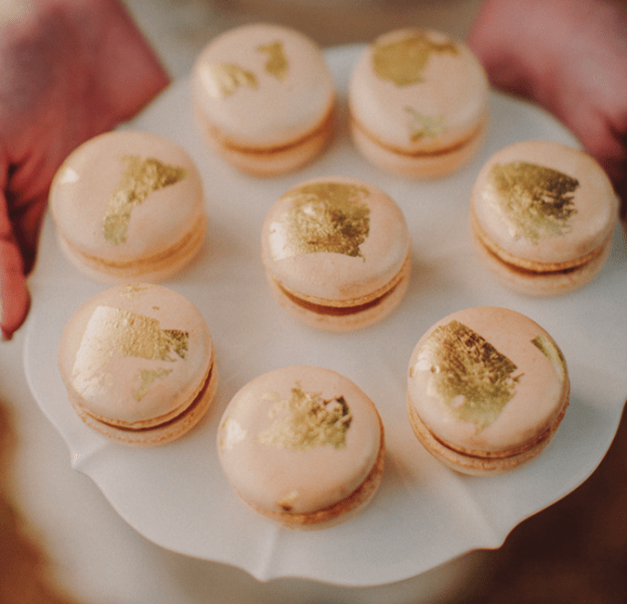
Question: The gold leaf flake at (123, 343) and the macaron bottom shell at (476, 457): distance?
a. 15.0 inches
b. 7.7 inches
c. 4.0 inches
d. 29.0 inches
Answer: c

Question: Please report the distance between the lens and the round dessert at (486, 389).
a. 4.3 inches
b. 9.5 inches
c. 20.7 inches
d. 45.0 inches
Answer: b

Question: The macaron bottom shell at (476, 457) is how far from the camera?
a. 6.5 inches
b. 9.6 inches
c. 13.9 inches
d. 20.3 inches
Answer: b

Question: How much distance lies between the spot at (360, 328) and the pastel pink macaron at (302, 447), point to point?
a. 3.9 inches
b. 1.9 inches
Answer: b

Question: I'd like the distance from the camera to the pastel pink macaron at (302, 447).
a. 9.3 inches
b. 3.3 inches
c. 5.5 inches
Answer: a

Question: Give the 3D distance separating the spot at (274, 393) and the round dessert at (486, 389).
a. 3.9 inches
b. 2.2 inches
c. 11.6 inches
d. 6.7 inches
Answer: b

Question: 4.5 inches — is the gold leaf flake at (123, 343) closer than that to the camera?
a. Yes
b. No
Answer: b

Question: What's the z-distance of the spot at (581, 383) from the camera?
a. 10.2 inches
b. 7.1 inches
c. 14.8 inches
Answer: a

